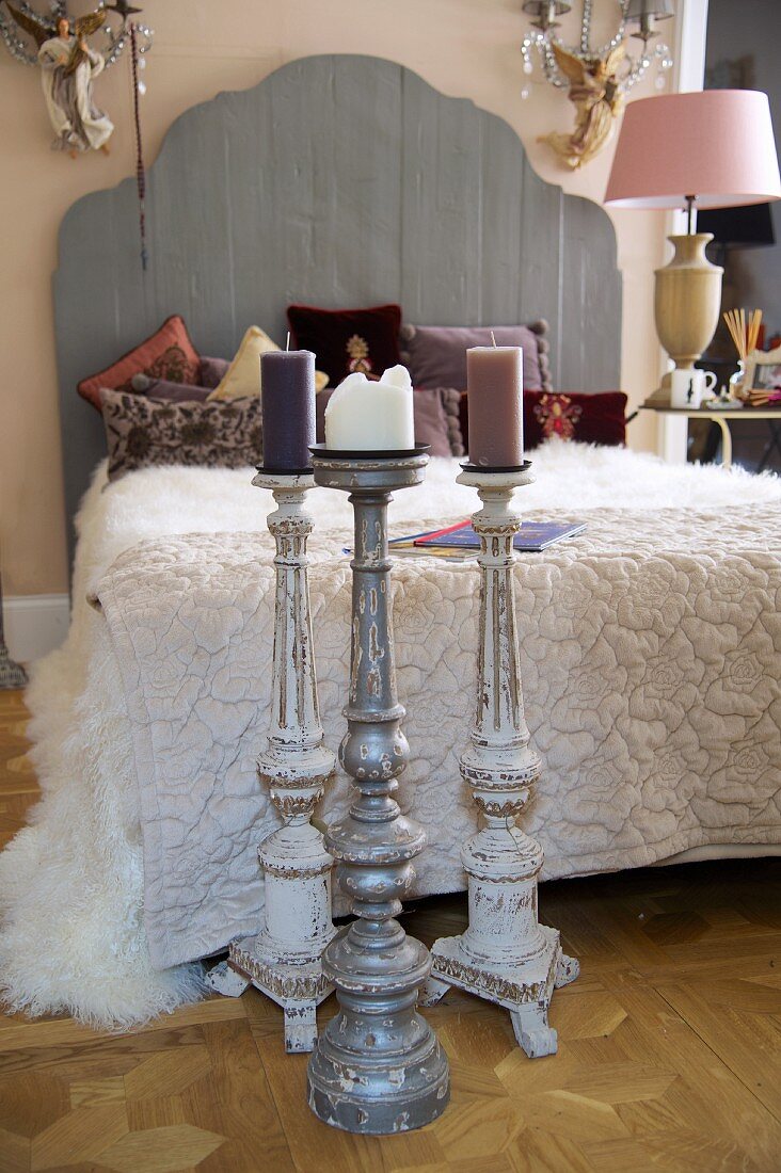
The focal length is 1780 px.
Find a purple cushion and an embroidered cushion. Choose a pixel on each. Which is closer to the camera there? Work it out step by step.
Purple cushion: at (453, 344), depth ≈ 487.6 cm
Embroidered cushion: at (179, 433), depth ≈ 427.7 cm
Depths: 427.7 < 487.6
Closer to the camera: embroidered cushion
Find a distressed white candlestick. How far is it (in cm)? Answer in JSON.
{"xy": [501, 794], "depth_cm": 273.9}
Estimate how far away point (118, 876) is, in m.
2.882
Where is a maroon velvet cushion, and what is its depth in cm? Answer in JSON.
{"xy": [569, 417], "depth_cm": 458.1}
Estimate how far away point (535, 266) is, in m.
5.093
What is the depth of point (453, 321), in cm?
504.5
